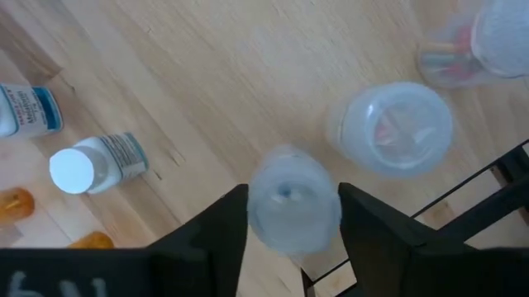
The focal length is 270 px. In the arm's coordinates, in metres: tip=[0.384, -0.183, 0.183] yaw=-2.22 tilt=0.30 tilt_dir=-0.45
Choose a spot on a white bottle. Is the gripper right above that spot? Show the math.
White bottle: pixel (105, 160)
Spot straight below the gripper: (294, 196)
Error right in the image ≈ -0.161 m
Error up in the image ≈ 0.001 m
Image right, in the arm's axes = (cos(yaw), sin(yaw)) = (cos(-2.22), sin(-2.22)) = (-0.605, -0.797)
Image up, in the arm's axes = (-sin(yaw), cos(yaw)) = (0.797, -0.605)
Move = error right * image right + error up * image up = -0.161 * (-0.605, -0.797) + 0.001 * (0.797, -0.605) = (0.098, 0.128) m
Target = tip + move = (0.384, -0.183) + (0.098, 0.128) = (0.482, -0.055) m
Length of the move = sqrt(0.098^2 + 0.128^2) = 0.161 m
Lined up (within 0.02 m)? 0.161 >= 0.02, so no
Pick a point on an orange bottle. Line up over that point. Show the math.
Orange bottle: pixel (17, 201)
Spot straight below the gripper: (294, 196)
Error right in the image ≈ -0.302 m
Error up in the image ≈ -0.052 m
Image right, in the arm's axes = (cos(yaw), sin(yaw)) = (cos(-2.22), sin(-2.22)) = (-0.605, -0.797)
Image up, in the arm's axes = (-sin(yaw), cos(yaw)) = (0.797, -0.605)
Move = error right * image right + error up * image up = -0.302 * (-0.605, -0.797) + (-0.052) * (0.797, -0.605) = (0.141, 0.272) m
Target = tip + move = (0.384, -0.183) + (0.141, 0.272) = (0.525, 0.089) m
Length of the move = sqrt(0.141^2 + 0.272^2) = 0.306 m
Lined up already (within 0.02 m)? 0.306 >= 0.02, so no
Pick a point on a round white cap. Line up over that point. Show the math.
Round white cap: pixel (72, 172)
Spot straight below the gripper: (294, 196)
Error right in the image ≈ -0.179 m
Error up in the image ≈ -0.007 m (measured parallel to the ground, though from here the point appears above the landing spot)
Image right, in the arm's axes = (cos(yaw), sin(yaw)) = (cos(-2.22), sin(-2.22)) = (-0.605, -0.797)
Image up, in the arm's axes = (-sin(yaw), cos(yaw)) = (0.797, -0.605)
Move = error right * image right + error up * image up = -0.179 * (-0.605, -0.797) + (-0.007) * (0.797, -0.605) = (0.103, 0.147) m
Target = tip + move = (0.384, -0.183) + (0.103, 0.147) = (0.487, -0.036) m
Length of the move = sqrt(0.103^2 + 0.147^2) = 0.179 m
Lined up already (within 0.02 m)? 0.179 >= 0.02, so no
